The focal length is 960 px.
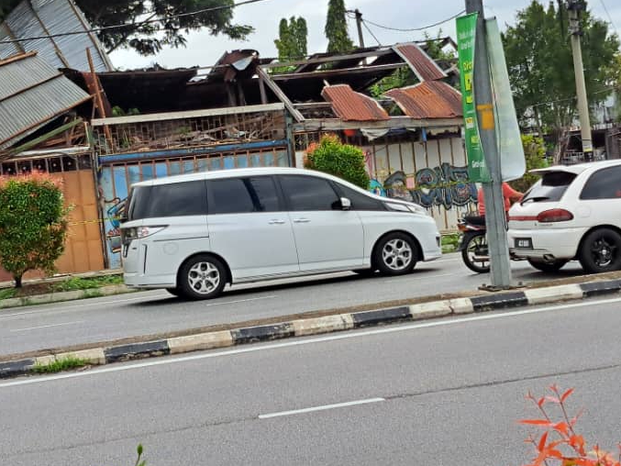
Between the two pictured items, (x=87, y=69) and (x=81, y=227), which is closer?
(x=81, y=227)

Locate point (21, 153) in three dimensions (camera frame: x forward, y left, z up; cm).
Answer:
(2196, 667, 183)

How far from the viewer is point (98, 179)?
2236cm

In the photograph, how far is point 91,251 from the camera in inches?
881

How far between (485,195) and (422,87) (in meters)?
14.5

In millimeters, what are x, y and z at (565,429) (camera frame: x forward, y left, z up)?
(2344, -616, -475)

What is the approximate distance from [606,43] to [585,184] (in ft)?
183

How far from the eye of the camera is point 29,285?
1983cm

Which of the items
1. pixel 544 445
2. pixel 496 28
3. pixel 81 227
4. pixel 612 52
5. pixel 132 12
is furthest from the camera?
pixel 612 52

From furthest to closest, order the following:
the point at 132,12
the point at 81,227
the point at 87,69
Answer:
the point at 132,12 → the point at 87,69 → the point at 81,227

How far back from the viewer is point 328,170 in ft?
70.0

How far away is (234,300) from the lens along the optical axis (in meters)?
14.4

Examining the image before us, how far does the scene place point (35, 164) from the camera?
22.3 meters

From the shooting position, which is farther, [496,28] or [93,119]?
[93,119]

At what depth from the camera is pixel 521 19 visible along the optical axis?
64.4 meters

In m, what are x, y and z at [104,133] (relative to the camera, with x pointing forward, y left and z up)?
(22.71, 4.92, 2.37)

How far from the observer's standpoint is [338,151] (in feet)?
70.2

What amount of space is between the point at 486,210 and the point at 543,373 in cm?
419

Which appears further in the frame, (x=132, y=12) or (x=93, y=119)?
(x=132, y=12)

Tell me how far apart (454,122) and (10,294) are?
11.9 meters

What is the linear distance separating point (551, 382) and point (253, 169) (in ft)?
28.7

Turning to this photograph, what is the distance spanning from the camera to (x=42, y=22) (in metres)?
31.7

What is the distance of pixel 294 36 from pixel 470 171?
3920 cm
